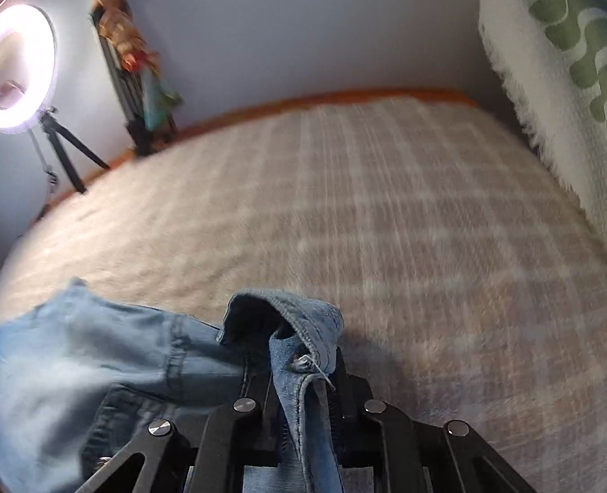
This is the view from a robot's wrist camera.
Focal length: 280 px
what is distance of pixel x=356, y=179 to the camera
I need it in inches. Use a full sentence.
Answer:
The photo places pixel x=356, y=179 at a depth of 9.3 inches.
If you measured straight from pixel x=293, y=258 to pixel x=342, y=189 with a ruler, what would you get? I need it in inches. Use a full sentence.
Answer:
The actual distance between pixel x=293, y=258 and pixel x=342, y=189 is close to 3.1 inches.
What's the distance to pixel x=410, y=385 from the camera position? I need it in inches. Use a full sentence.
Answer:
Along the camera's viewing axis, pixel x=410, y=385 is 4.8 inches out.
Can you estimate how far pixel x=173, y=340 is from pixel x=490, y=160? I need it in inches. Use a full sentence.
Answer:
A string stretched from pixel x=490, y=160 to pixel x=173, y=340 would measure 12.7 inches.
